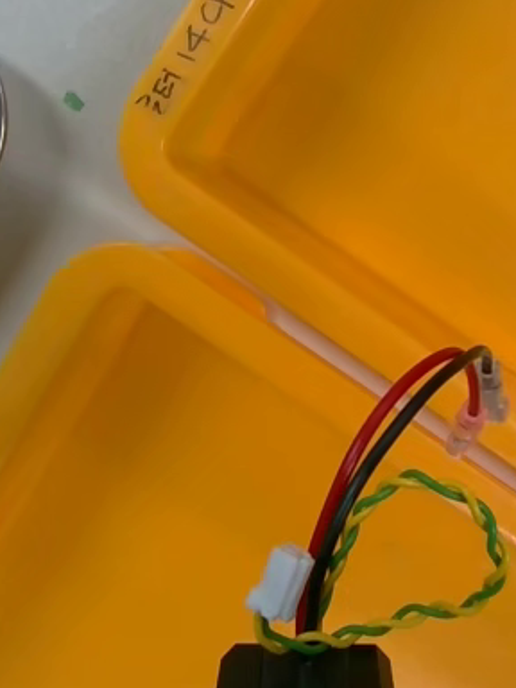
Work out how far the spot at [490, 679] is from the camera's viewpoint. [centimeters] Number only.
31

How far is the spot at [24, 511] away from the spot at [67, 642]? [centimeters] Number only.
7

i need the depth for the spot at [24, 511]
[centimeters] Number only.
32

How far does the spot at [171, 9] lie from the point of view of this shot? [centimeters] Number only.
27

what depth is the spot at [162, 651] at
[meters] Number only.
0.32

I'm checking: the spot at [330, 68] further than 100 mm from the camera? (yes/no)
yes

